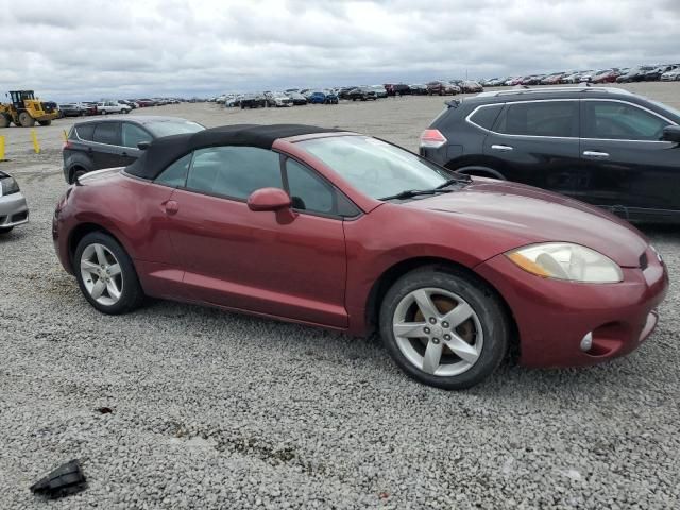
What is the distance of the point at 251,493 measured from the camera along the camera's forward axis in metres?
2.51

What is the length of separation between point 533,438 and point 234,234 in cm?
216

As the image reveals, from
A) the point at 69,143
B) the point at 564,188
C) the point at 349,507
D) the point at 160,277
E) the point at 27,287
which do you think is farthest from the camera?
the point at 69,143

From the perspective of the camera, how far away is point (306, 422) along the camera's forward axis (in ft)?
9.98

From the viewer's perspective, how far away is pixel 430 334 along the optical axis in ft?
10.7

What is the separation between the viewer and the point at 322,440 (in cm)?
288

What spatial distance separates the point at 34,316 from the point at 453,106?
5.19m

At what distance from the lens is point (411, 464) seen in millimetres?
2672

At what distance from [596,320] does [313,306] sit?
5.25 ft

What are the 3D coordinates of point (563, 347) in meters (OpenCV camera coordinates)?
(1.16, 0.48, 3.00)

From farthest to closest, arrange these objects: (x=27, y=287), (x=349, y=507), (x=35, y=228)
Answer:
(x=35, y=228) > (x=27, y=287) > (x=349, y=507)

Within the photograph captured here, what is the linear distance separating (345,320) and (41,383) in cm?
190

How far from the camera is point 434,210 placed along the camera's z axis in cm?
334

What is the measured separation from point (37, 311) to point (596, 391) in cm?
422

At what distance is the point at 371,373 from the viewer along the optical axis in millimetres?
3553

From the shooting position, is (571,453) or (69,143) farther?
(69,143)

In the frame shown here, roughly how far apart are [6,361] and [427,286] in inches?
111

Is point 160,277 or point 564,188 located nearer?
point 160,277

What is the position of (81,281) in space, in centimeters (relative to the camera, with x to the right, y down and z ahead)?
(-209, 21, 470)

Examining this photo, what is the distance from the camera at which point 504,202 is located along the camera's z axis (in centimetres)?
363

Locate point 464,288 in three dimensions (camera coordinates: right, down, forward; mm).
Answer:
(665, 178, 3096)

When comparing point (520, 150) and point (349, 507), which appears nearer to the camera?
point (349, 507)

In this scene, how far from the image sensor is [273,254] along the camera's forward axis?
3648mm
